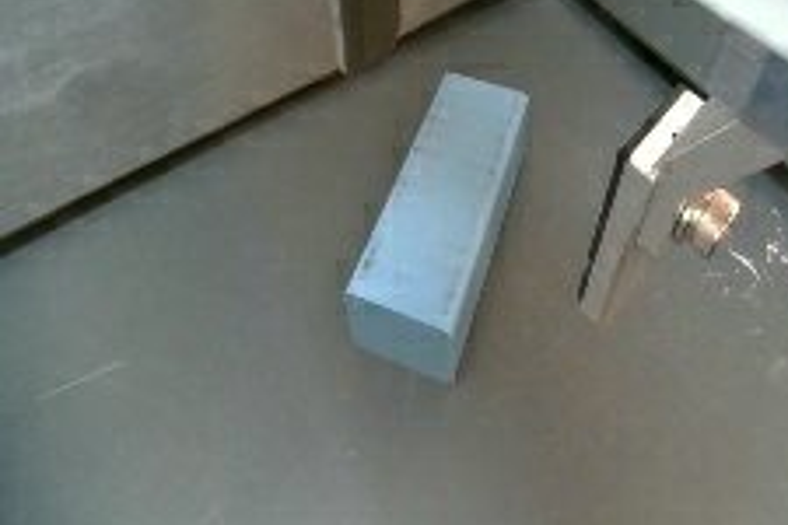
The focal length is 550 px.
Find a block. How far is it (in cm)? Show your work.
Position in the image: (411, 295)
Endpoints: (386, 208), (493, 240)
Apparent size = sqrt((493 - 386)^2 + (240 - 208)^2) = 112 px
True size: about 4.1 cm
Distance = focal length * true size / apparent size = 550 * 4.1 / 112 = 20.1 cm
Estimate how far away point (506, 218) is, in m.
0.239
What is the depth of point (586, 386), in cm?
19.8
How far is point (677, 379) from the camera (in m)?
0.198
